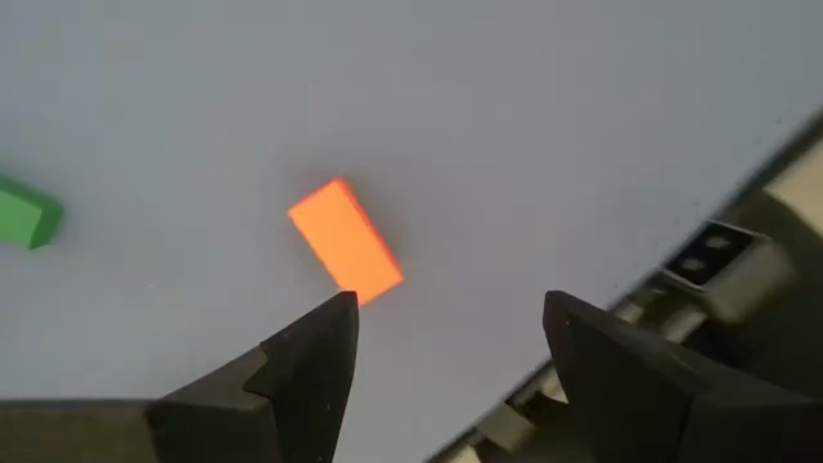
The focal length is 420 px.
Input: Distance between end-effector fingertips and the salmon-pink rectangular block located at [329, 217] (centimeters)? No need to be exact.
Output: 11 centimetres
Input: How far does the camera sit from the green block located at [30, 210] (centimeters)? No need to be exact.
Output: 20 centimetres
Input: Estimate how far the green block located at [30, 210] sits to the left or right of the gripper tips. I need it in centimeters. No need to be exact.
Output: Left: 20 centimetres
